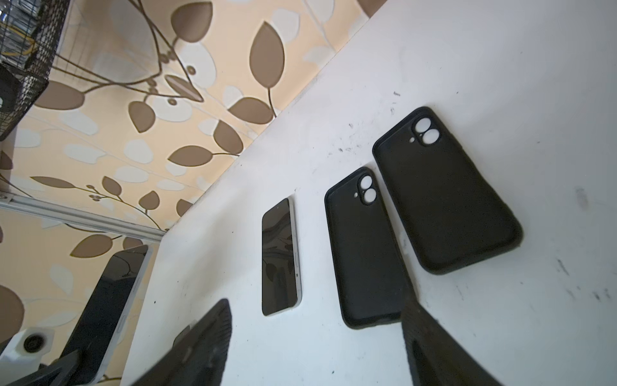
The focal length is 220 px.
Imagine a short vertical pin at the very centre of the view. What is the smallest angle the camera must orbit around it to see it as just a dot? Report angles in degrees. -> 51
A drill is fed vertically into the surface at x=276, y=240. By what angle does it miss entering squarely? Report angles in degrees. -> 2
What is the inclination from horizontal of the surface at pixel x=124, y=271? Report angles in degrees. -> 40
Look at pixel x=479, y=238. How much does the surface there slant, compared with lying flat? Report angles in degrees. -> 2
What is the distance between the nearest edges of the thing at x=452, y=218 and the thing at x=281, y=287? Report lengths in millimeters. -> 137
